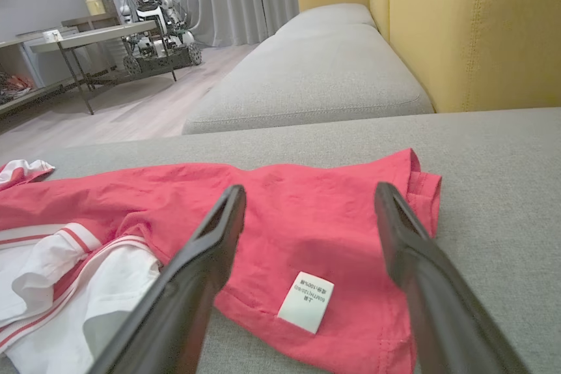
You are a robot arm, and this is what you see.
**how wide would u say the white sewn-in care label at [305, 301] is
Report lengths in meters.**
approx. 0.025 meters

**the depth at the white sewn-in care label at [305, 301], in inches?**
approx. 7.9 inches

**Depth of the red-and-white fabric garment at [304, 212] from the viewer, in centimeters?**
approx. 24.7 centimeters

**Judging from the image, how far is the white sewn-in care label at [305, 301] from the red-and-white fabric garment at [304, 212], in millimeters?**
approx. 68 millimeters

